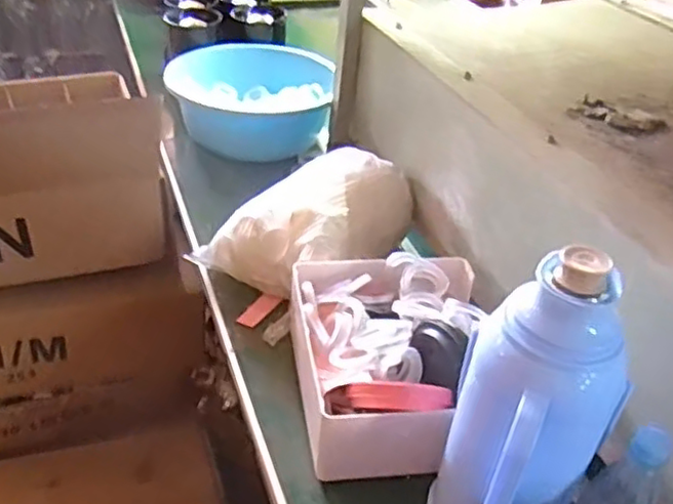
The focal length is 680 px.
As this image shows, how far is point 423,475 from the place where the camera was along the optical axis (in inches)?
32.27

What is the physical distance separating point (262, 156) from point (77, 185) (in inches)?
18.71

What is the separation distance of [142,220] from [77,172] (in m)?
0.14

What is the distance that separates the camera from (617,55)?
1.15 metres

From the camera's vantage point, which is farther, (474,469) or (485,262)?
(485,262)

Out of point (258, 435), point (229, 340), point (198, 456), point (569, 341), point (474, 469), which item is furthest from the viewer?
point (198, 456)

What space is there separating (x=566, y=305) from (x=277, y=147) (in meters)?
1.03

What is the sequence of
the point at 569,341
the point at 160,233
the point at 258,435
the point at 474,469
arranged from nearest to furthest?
the point at 569,341, the point at 474,469, the point at 258,435, the point at 160,233

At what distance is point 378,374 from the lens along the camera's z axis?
2.637 feet

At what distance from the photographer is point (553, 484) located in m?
0.62

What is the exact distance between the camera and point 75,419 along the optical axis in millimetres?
1328

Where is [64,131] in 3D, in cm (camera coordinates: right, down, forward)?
(-43.5, -19.2, 107.3)

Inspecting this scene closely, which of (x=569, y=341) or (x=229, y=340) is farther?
(x=229, y=340)

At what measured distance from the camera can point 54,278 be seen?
45.30 inches

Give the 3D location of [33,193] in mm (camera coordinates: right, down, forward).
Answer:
(-495, -96, 1086)

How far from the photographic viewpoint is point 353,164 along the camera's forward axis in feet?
3.72

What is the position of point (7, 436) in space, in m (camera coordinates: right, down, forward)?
(-0.643, 0.361, 1.272)

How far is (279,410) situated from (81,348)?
1.816ft

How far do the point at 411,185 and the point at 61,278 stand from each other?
2.062 feet

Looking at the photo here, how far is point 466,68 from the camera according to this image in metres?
1.07

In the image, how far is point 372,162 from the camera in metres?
1.15

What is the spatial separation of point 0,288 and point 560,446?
0.94 meters

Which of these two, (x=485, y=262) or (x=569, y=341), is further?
(x=485, y=262)
